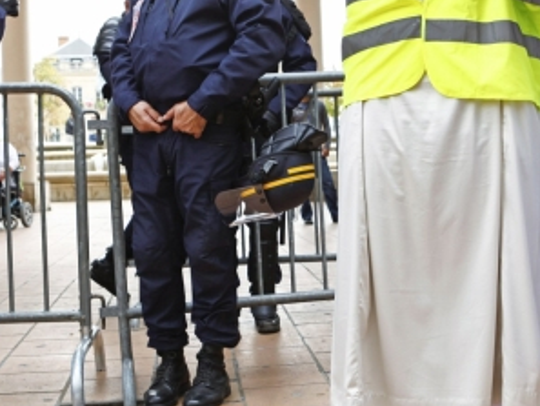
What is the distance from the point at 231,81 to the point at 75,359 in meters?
1.21

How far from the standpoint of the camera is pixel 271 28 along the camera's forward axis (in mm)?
3913

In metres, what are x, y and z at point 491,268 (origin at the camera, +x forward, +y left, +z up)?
(2.61, -0.57, -0.17)

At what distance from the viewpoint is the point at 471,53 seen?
2608 mm

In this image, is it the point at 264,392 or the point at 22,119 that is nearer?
the point at 264,392

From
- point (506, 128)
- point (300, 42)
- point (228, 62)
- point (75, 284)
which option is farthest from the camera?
point (75, 284)

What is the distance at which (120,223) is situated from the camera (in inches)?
169

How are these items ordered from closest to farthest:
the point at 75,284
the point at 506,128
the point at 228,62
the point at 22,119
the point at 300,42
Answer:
the point at 506,128 → the point at 228,62 → the point at 300,42 → the point at 75,284 → the point at 22,119

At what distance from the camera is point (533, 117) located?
2697mm

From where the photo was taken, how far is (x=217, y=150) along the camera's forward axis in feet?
12.8

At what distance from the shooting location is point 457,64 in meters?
2.59

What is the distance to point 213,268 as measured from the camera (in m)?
3.92

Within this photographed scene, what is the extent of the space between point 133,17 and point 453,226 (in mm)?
2012

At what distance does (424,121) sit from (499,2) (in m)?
0.37

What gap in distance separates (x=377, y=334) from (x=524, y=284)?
0.42 m

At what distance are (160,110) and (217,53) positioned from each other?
1.01 feet

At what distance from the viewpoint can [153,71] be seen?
3.91 metres

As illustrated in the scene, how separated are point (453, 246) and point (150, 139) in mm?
1663

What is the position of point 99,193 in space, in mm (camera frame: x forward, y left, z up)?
(20197, 3352, 181)

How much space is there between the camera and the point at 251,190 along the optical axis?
3544 mm

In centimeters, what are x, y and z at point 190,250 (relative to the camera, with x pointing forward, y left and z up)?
(392, 31, -18)

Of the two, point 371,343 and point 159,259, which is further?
point 159,259
